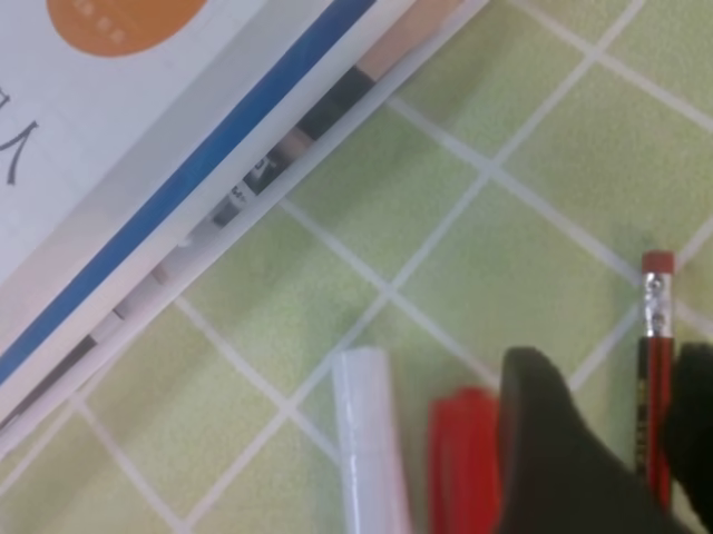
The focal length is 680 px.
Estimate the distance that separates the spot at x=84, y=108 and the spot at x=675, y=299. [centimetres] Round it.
about 14 centimetres
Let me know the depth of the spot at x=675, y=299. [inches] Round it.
about 6 inches
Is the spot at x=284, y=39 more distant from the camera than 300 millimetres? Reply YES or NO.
NO
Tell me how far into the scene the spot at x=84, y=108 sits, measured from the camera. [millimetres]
about 162 millimetres
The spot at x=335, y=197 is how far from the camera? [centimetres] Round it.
about 18 centimetres
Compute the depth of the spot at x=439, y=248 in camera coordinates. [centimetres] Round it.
about 17 centimetres
